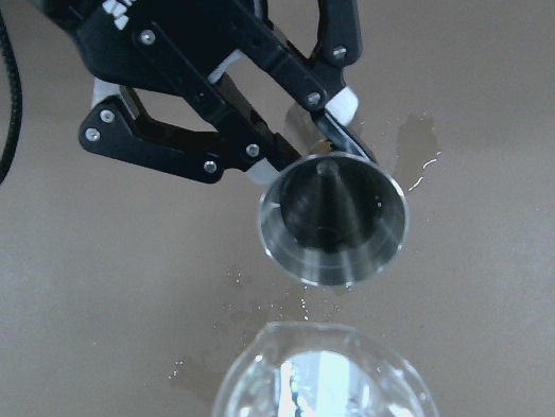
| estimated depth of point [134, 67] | 18.5 cm |
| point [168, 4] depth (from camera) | 17.4 cm |
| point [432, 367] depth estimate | 40.0 cm |
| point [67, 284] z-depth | 40.2 cm |
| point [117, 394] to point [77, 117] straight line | 23.2 cm |
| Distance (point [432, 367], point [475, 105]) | 20.9 cm |
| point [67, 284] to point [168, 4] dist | 29.6 cm |
